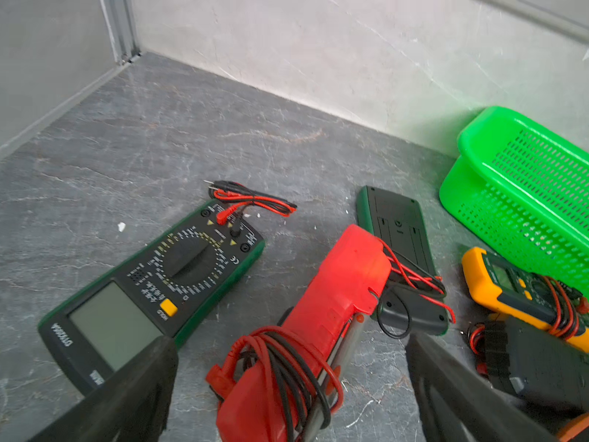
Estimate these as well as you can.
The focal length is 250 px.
(1) How far ahead, along the approach direction, is the red multimeter @ (x=324, y=306) from the gripper fingers?
Solution: Looks like 7 cm.
(2) is it lined up with the red multimeter @ (x=324, y=306) within 3 cm or not
Write 1 for yes and 0 for no.
Solution: 0
(3) Let me know the depth of the green basket @ (x=550, y=229).
Solution: Estimated at 29 cm.
(4) left or right for the green basket @ (x=550, y=229)
Solution: Confirmed: right.
